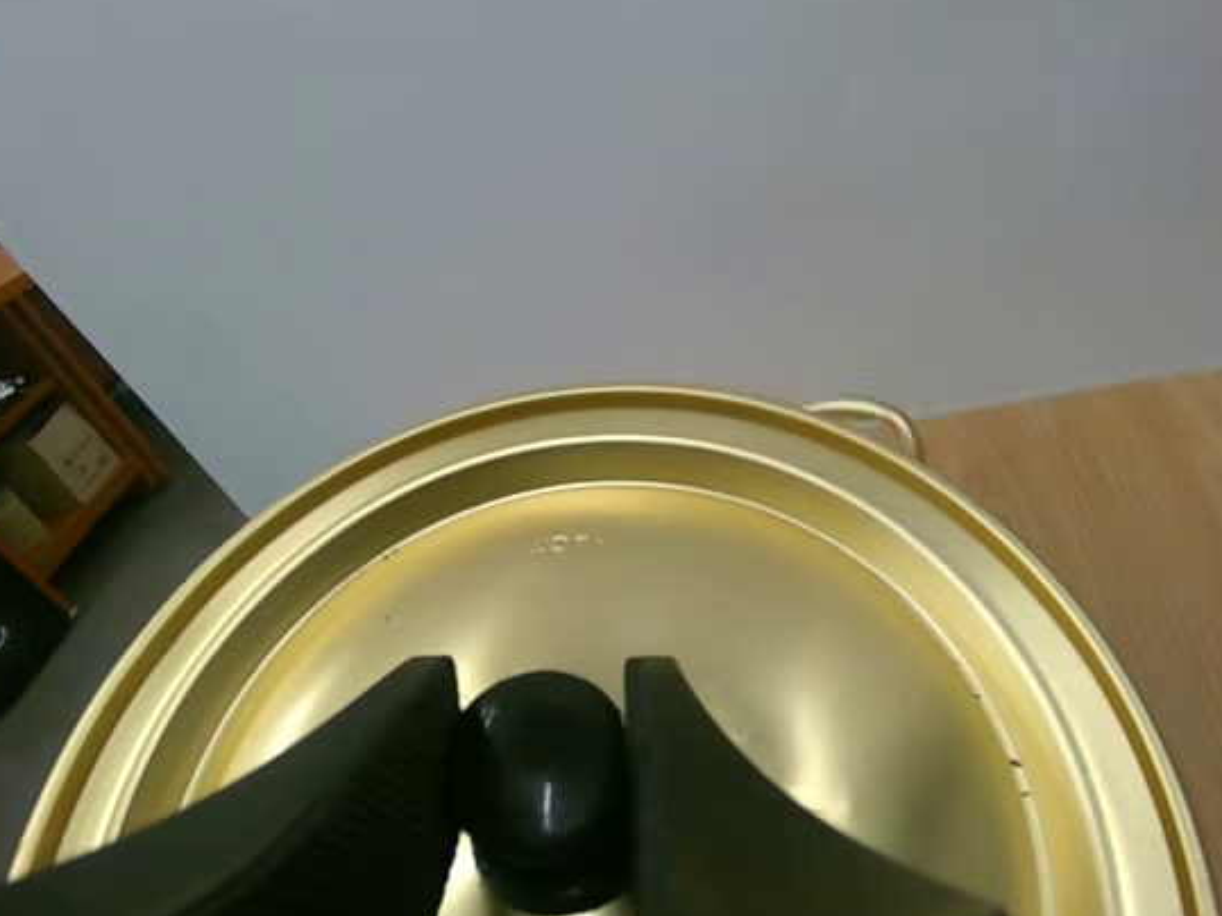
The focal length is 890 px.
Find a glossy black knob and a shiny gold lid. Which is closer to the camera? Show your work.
Glossy black knob: pixel (547, 781), depth ≈ 10.6 cm
Shiny gold lid: pixel (801, 611), depth ≈ 15.8 cm
Comparison: 10.6 < 15.8
Closer: glossy black knob
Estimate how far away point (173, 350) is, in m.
0.481
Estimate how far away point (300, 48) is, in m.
0.361
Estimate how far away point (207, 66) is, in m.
0.371
